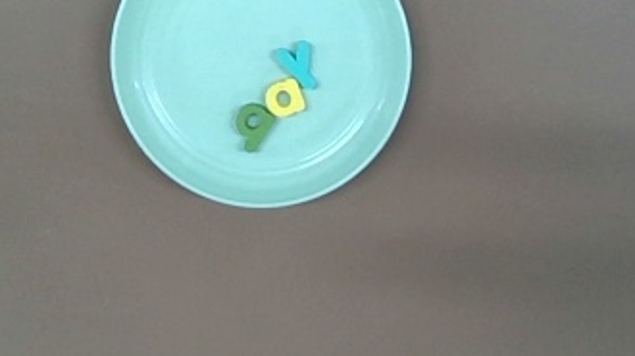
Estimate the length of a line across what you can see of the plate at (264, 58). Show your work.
Actual span ≈ 19.8 cm
Edges: (112, 58), (410, 58)
Span in pixels = 410 − 112 = 298 px
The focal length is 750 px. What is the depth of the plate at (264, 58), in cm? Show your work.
Distance = focal length × actual span ÷ span in pixels = 750 × 19.8 ÷ 298 = 49.8 cm
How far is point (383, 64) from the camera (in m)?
0.50
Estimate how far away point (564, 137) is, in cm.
52.9
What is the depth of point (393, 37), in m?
0.49
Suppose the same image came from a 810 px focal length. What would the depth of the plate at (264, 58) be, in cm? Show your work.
Distance = focal length × actual span ÷ span in pixels = 810 × 19.8 ÷ 298 = 53.8 cm
